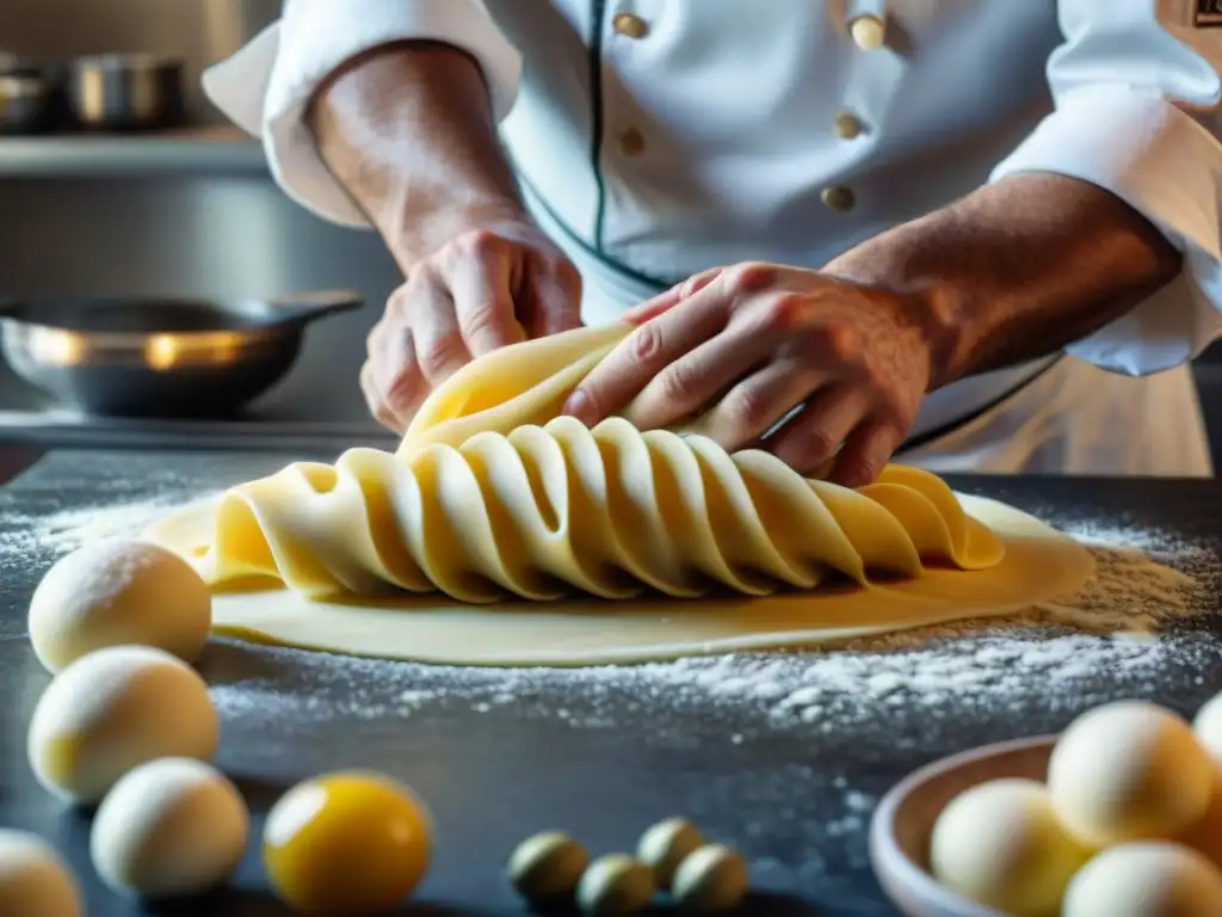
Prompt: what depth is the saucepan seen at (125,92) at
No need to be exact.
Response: 362 cm

